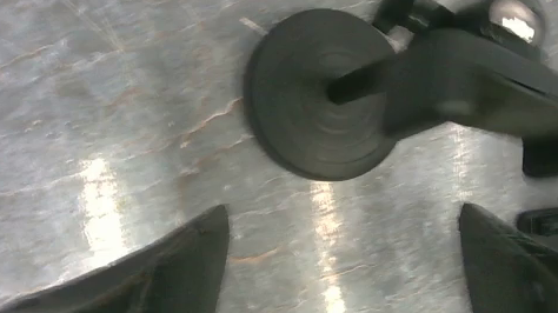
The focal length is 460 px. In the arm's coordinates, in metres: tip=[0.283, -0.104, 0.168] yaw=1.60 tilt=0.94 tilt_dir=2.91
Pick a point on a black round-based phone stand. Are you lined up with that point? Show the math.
Black round-based phone stand: pixel (320, 95)
Where the gripper would land if lowered vertically: (265, 187)
Offset right in the image ≈ 0.031 m
Offset up in the image ≈ 0.058 m
Image right, in the arm's axes = (cos(yaw), sin(yaw)) = (cos(1.60), sin(1.60)) = (-0.029, 1.000)
Image up, in the arm's axes = (-sin(yaw), cos(yaw)) = (-1.000, -0.029)
Move = offset right × image right + offset up × image up = 0.031 × (-0.029, 1.000) + 0.058 × (-1.000, -0.029) = (-0.059, 0.029) m
Target = tip + move = (0.283, -0.104) + (-0.059, 0.029) = (0.224, -0.075) m
Distance to move = √((-0.059)² + 0.029²) = 0.066 m
Lined up (within 0.02 m)? 0.066 ≥ 0.02, so no
